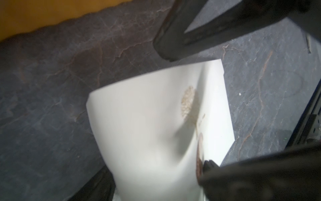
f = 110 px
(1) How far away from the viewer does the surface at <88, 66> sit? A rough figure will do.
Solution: Somewhere near 9cm.
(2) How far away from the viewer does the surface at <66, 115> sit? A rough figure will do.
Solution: Somewhere near 8cm.
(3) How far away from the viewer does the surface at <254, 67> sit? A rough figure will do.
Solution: Somewhere near 18cm.
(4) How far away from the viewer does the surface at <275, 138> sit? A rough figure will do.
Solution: Somewhere near 21cm.
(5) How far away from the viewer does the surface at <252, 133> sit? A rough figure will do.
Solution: Somewhere near 18cm.
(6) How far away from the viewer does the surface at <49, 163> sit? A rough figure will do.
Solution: Somewhere near 8cm.
